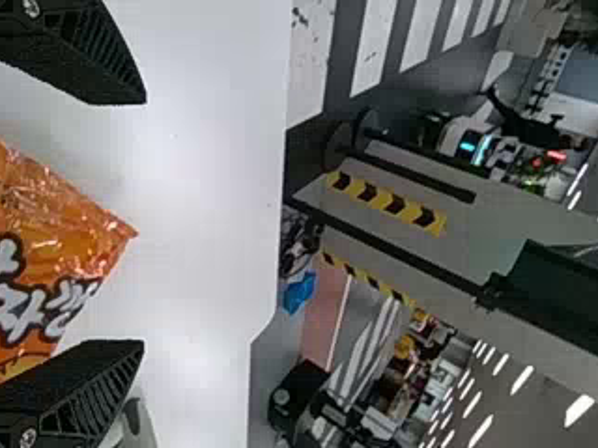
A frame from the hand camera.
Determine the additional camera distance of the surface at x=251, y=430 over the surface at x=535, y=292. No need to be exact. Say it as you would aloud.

seven feet

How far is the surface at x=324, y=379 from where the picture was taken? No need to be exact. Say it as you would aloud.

twelve feet

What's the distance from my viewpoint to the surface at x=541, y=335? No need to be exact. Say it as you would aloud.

eight feet

